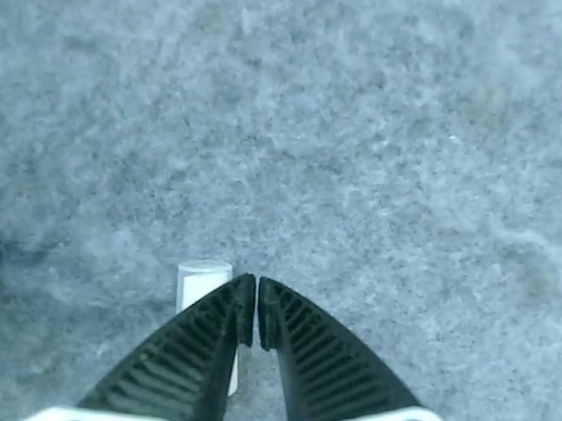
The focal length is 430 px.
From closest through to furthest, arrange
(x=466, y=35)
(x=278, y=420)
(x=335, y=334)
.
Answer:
(x=335, y=334) < (x=466, y=35) < (x=278, y=420)

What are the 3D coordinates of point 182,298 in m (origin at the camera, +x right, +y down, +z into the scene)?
(-0.033, 0.030, 0.147)

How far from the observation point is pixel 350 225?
141 mm

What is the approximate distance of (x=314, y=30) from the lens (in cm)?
13.5

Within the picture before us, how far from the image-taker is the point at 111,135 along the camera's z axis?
0.478 feet

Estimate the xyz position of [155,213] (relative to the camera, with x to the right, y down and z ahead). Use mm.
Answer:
(-43, 1, 147)

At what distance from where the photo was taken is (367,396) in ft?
0.273

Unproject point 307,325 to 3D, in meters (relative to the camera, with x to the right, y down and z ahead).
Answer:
(0.007, 0.028, 0.106)

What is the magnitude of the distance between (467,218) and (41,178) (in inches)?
5.60

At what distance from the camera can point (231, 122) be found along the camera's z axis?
0.462 feet

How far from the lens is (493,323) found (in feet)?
0.457

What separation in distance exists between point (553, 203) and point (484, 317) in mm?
42

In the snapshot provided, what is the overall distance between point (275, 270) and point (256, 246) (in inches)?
0.40

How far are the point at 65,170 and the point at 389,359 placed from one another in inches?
4.98

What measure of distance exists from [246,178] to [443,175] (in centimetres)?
6.3

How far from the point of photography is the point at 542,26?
0.127m

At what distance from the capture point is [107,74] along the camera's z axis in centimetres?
14.4

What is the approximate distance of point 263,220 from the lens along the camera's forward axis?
143 millimetres

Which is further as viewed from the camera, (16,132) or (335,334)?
(16,132)

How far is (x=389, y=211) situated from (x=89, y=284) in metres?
0.106

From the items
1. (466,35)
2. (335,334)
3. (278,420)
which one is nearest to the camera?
(335,334)

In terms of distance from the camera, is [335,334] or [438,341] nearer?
[335,334]
